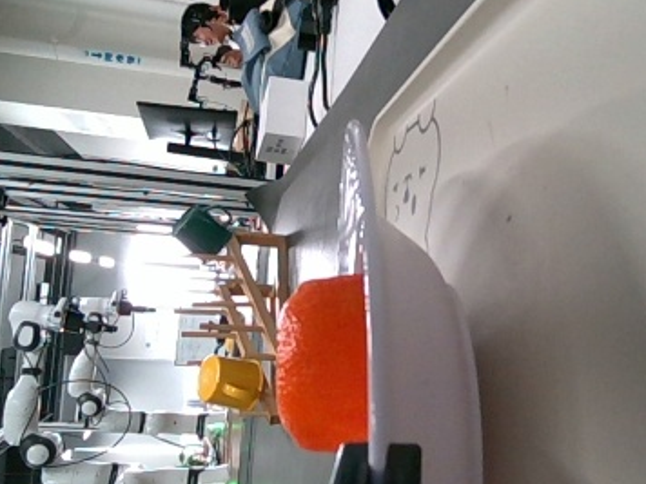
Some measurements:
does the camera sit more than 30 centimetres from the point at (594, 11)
nope
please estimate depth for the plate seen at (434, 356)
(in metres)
I'd say 0.177 metres.
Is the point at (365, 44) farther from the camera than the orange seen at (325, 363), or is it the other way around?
I think the point at (365, 44).
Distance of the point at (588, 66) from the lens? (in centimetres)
Its depth is about 18.7 centimetres.
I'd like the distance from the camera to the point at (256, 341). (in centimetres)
About 113.6 centimetres from the camera.
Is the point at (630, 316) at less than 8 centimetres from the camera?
nope
